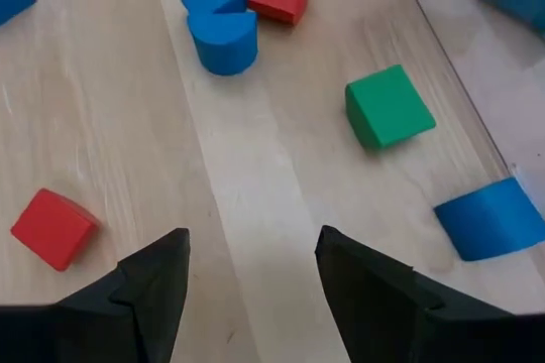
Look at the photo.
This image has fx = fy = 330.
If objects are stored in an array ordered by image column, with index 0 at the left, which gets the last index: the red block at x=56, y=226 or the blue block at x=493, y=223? the blue block
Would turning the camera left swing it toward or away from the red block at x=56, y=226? toward
